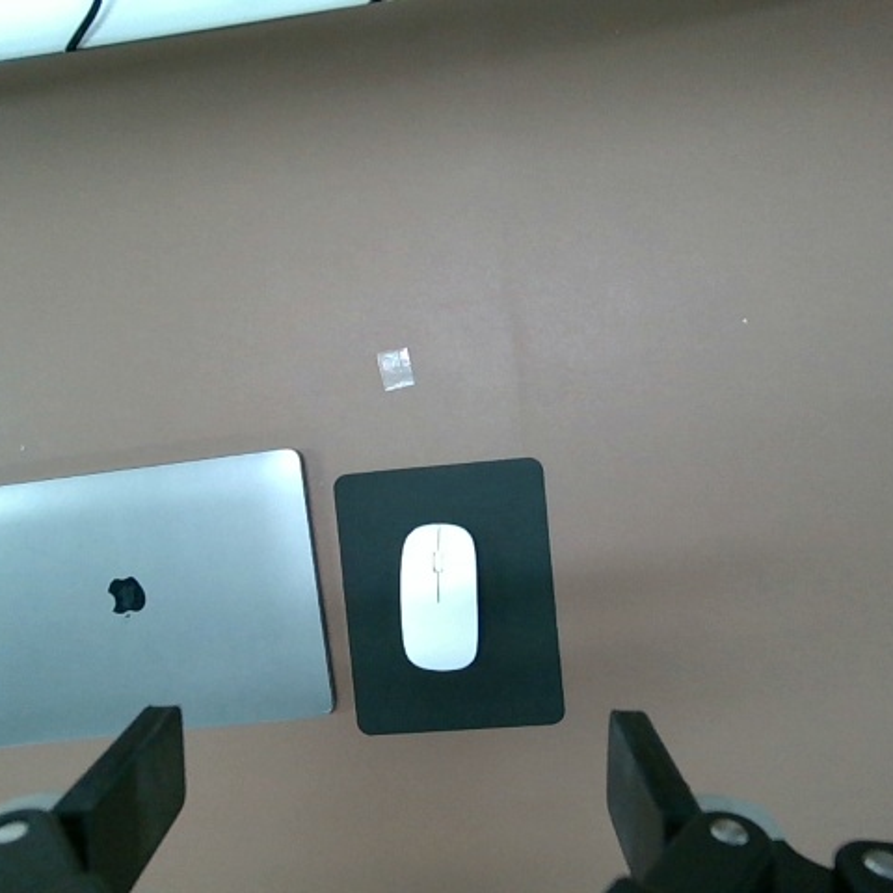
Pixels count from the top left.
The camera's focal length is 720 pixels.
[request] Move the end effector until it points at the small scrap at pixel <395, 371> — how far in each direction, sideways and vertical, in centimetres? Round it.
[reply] left: 3, up: 9
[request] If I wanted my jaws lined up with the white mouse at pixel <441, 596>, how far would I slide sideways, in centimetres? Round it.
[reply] right: 1
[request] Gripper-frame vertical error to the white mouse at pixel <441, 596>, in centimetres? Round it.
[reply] down: 7
